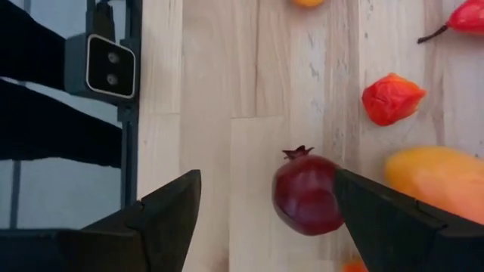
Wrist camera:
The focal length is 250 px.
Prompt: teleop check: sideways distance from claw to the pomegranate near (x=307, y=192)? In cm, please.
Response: 2.4 centimetres to the right.

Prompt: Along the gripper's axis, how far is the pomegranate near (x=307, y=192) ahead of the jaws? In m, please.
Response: 0.019 metres.

